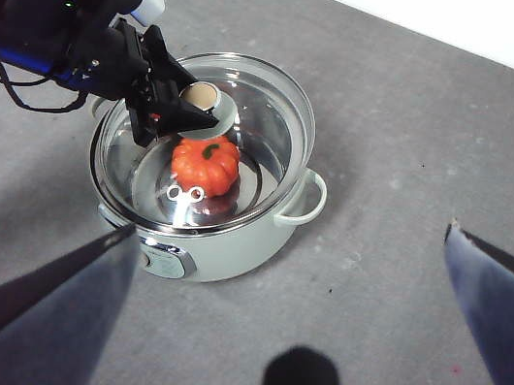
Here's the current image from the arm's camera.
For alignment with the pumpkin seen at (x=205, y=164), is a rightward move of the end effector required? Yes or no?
No

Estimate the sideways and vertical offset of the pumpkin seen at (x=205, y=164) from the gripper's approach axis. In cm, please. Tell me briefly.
Move 10 cm to the left and 12 cm down.

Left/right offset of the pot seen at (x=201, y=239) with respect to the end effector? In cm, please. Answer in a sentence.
In the left-right direction, the pot seen at (x=201, y=239) is displaced from the claw by 9 cm to the left.

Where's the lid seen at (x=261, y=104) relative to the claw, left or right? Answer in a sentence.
With the gripper as reference, the lid seen at (x=261, y=104) sits to the left.

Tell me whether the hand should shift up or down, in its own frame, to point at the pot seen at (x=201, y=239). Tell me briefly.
You'd move down.

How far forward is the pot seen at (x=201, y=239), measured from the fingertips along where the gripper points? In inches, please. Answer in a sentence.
The pot seen at (x=201, y=239) lies ahead of the gripper tips, along the gripper axis, by 10 in.

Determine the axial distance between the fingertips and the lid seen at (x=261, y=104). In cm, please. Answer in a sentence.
To be level with the lid seen at (x=261, y=104), the gripper must still advance 42 cm.

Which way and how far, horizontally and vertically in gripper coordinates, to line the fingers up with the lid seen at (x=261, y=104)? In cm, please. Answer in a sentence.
The gripper should go 4 cm to the left and 7 cm down.

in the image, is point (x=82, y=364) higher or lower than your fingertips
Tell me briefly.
Point (x=82, y=364) is lower in the image.

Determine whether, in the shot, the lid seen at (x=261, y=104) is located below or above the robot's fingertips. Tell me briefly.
In the shot, the lid seen at (x=261, y=104) is above the robot's fingertips.

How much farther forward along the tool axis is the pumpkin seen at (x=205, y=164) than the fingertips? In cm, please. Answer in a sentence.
The approach depth from the fingertips to the pumpkin seen at (x=205, y=164) is about 35 cm.

